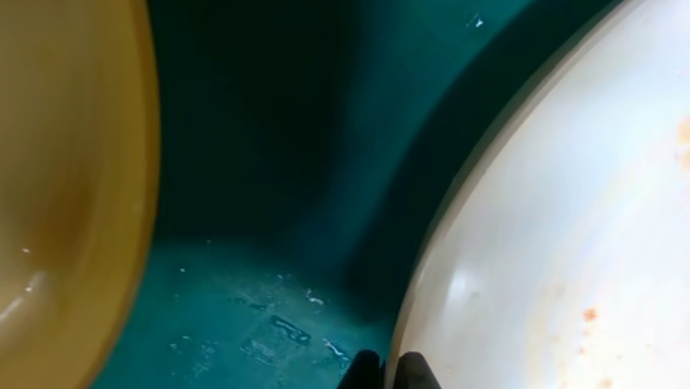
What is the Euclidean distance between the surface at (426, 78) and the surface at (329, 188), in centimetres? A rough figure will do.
Roughly 3 centimetres.
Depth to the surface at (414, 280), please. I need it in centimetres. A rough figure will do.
Roughly 10 centimetres.
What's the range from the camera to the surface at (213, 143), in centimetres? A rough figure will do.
Roughly 9 centimetres.
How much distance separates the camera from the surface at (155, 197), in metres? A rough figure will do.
Roughly 0.09 metres.
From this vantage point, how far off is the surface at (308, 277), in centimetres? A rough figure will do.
Roughly 10 centimetres.
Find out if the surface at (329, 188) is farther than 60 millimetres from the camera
Yes.
